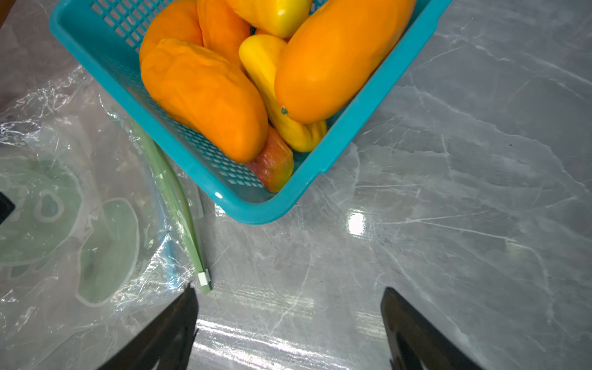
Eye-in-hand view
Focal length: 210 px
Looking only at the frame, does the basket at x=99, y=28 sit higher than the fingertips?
yes
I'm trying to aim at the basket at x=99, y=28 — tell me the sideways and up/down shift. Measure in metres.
0.236 to the left, then 0.130 up
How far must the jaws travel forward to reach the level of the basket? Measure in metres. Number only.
0.241
